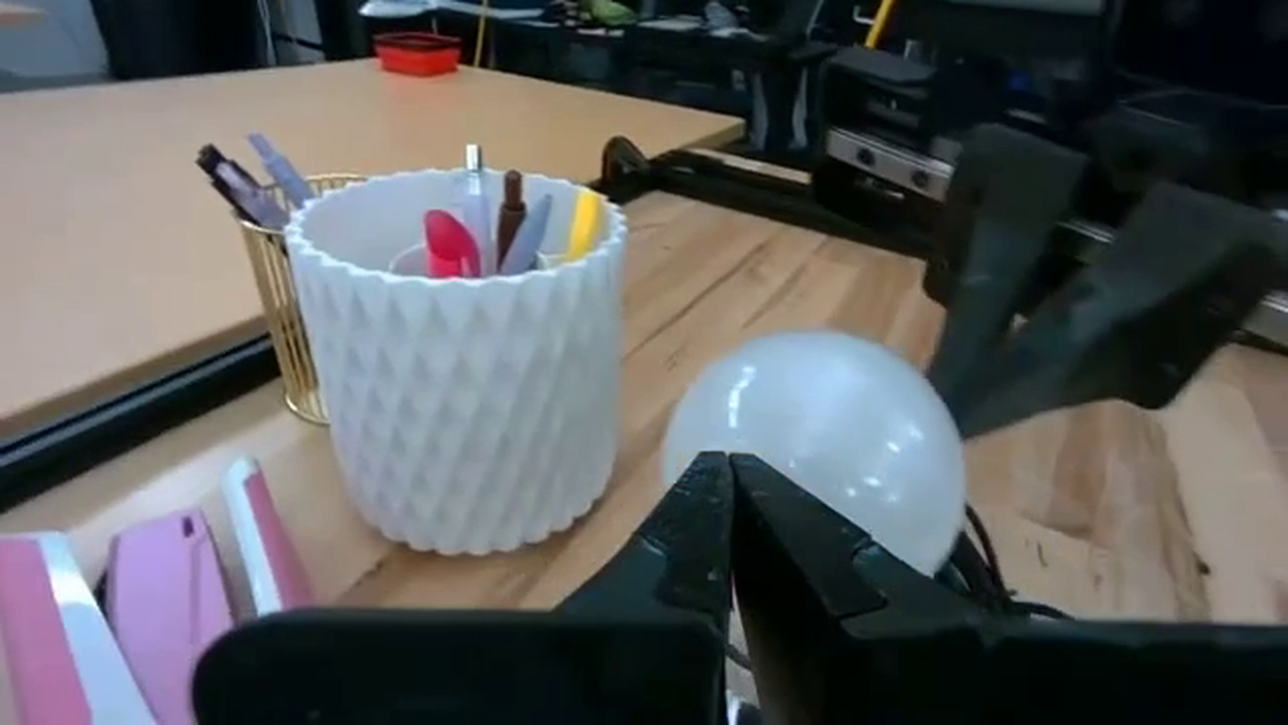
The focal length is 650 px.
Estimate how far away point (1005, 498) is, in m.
0.312
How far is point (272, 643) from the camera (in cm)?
3.4
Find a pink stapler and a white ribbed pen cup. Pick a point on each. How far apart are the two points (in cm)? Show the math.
Pink stapler: at (168, 595), depth ≈ 20.4 cm
White ribbed pen cup: at (467, 363), depth ≈ 20.6 cm
Offset in the image plane ≈ 12.0 cm
Depth offset = 20.6 - 20.4 = 0.2 cm
Distance = √(offset in the image plane² + depth offset²) = √(12.0² + 0.2²) = 12.0 cm
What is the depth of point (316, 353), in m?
0.224
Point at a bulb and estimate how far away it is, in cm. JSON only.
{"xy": [816, 401], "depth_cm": 13.1}
